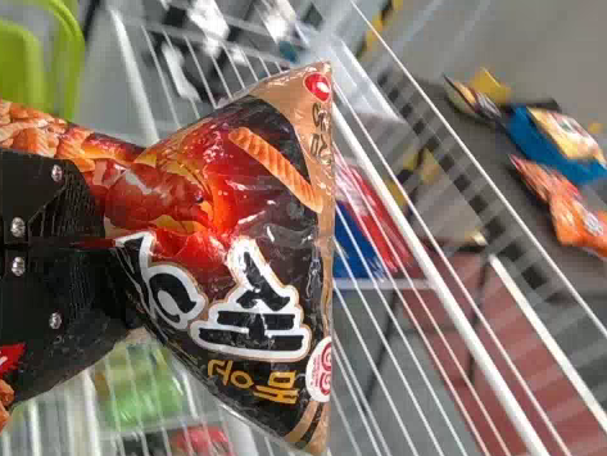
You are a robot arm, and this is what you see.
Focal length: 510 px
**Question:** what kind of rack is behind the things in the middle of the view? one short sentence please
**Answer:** it's a white wire rack with thin metal bars.

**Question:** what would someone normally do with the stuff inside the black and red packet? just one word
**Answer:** eat

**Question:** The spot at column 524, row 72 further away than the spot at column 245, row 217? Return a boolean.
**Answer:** true

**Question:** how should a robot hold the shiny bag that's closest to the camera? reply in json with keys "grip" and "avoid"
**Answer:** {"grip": "gentle but steady", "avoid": "squeezing hard enough to crush the contents or pop the bag"}

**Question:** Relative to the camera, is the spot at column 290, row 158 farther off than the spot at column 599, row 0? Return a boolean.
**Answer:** false

